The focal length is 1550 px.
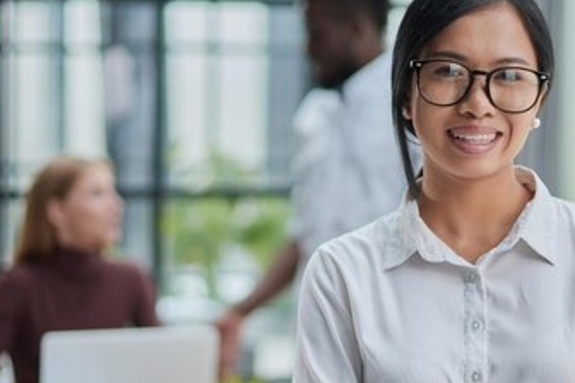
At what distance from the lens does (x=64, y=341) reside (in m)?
3.18

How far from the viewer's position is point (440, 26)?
69.8 inches

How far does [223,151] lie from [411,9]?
3.19m

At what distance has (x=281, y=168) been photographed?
195 inches

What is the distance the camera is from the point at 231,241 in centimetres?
494

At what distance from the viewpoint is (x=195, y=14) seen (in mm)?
4827

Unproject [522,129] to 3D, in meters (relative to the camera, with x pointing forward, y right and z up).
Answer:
(1.79, 0.27, 0.07)

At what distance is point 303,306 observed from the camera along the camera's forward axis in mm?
1822

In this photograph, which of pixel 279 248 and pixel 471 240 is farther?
pixel 279 248

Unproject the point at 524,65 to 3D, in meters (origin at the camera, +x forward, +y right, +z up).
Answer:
(1.79, 0.27, 0.14)

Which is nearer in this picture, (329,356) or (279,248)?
(329,356)

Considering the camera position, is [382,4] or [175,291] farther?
[175,291]

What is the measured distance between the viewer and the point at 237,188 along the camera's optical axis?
489 centimetres

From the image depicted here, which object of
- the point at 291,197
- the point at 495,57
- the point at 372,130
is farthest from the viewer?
the point at 291,197

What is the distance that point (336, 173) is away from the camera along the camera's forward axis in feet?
12.9

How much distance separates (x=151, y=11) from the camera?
4.82 m

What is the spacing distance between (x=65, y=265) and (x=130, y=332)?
2.15ft

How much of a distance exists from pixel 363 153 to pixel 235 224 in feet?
3.67

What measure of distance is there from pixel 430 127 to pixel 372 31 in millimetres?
2199

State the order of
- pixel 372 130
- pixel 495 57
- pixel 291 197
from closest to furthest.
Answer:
pixel 495 57 → pixel 372 130 → pixel 291 197

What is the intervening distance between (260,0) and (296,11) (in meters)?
0.12

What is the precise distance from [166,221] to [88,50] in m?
0.59

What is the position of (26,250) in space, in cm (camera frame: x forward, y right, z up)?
(385, -65, -15)
